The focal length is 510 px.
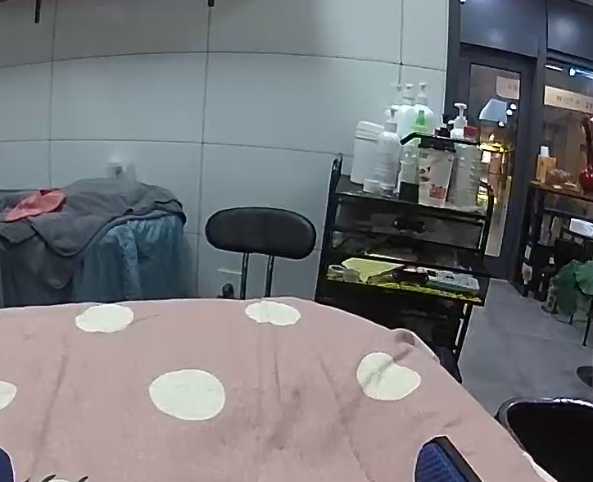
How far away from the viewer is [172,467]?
0.335 meters

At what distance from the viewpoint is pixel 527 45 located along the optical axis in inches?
159.88

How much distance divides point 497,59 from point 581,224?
1658mm

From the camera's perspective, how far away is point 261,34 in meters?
1.472

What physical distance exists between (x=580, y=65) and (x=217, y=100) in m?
4.057

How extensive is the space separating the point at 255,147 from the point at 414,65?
0.554m

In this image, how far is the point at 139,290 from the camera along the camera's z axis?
1117mm

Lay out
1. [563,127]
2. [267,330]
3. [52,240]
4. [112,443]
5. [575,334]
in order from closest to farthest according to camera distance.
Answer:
[112,443] < [267,330] < [52,240] < [575,334] < [563,127]

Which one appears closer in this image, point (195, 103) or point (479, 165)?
point (479, 165)

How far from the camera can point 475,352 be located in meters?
2.760

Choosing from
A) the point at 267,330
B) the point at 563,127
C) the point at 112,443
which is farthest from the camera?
the point at 563,127

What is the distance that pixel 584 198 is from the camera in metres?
3.925

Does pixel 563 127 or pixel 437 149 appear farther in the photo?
pixel 563 127

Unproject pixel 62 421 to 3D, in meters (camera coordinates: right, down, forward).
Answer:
(-0.188, 0.146, 0.359)

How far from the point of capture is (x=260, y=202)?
157.6 centimetres

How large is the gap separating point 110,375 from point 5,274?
0.638 meters

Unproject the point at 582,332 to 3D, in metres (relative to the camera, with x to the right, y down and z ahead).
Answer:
(2.155, 0.595, 3.270)

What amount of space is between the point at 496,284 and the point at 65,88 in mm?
3912

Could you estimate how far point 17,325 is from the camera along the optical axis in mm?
533

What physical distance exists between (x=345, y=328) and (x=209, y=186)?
1.111 meters

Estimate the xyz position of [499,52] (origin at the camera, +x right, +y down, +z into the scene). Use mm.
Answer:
(1898, -1744, 4149)

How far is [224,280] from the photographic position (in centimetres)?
163.4
